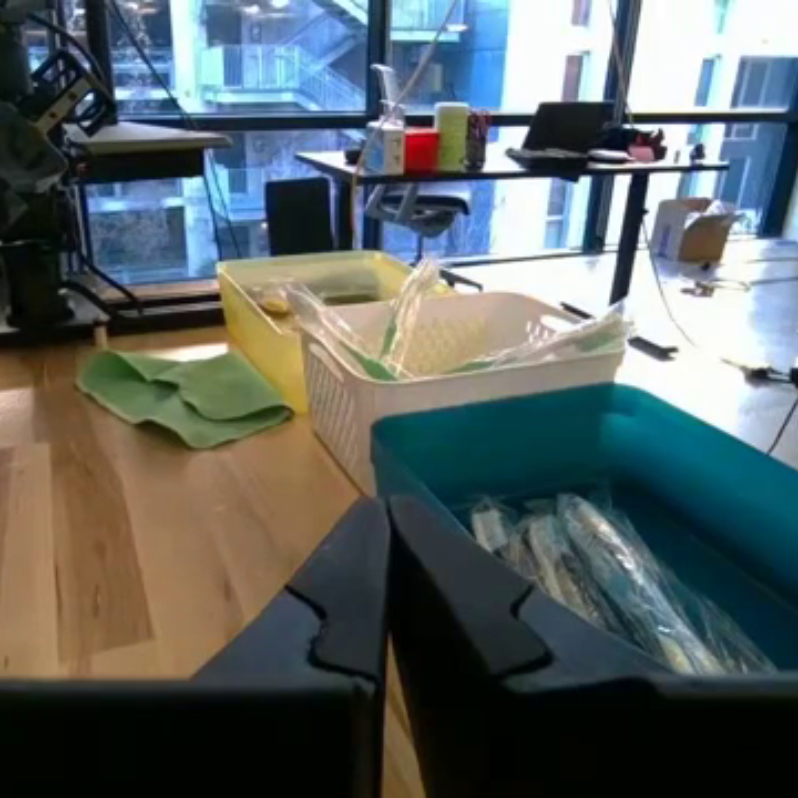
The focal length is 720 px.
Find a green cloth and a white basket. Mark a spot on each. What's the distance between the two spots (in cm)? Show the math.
Green cloth: at (211, 400), depth ~ 56.9 cm
White basket: at (473, 324), depth ~ 57.5 cm
Difference in the image plane ~ 21.7 cm
Depth difference = 57.5 - 56.9 = 0.6 cm
Distance = sqrt(difference in the image plane**2 + depth difference**2) = sqrt(21.7**2 + 0.6**2) = 21.7 cm
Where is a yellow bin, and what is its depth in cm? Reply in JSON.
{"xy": [264, 335], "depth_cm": 59.7}
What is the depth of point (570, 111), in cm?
279.0
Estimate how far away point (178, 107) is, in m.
3.49
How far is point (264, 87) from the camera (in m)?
3.62
